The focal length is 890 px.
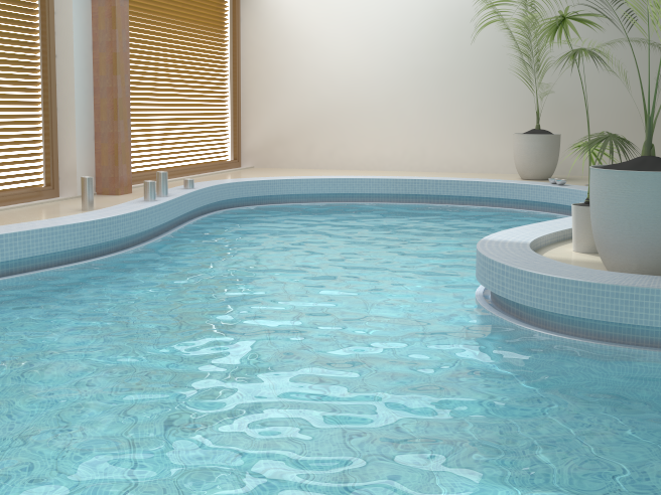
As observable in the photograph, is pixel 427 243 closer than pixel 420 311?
No

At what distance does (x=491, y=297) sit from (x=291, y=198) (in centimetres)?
605

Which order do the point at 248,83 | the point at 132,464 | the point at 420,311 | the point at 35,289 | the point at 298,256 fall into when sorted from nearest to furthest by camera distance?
the point at 132,464
the point at 420,311
the point at 35,289
the point at 298,256
the point at 248,83

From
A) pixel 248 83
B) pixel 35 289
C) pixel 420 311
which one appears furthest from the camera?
pixel 248 83

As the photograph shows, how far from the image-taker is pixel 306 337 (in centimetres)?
489

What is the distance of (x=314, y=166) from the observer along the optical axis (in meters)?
14.5

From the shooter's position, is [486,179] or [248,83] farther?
[248,83]

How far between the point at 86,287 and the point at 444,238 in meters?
3.70

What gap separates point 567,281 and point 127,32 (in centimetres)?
675

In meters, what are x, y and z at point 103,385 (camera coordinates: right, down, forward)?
(-1.02, 0.62, 4.03)

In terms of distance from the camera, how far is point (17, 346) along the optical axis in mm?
4675

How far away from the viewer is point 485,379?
4157mm

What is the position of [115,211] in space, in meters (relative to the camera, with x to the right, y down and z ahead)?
(-1.87, -0.31, 7.76)

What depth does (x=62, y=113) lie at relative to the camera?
31.5ft

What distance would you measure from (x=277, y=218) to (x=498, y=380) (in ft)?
20.2

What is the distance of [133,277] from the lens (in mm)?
6581

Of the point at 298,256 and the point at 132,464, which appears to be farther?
the point at 298,256

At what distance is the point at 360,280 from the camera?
652 cm

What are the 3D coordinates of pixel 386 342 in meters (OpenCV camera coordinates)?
(0.30, 0.51, 4.80)

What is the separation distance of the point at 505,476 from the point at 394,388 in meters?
1.00

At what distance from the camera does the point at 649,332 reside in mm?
4742

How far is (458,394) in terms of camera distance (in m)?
3.94

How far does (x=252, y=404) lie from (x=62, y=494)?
103cm
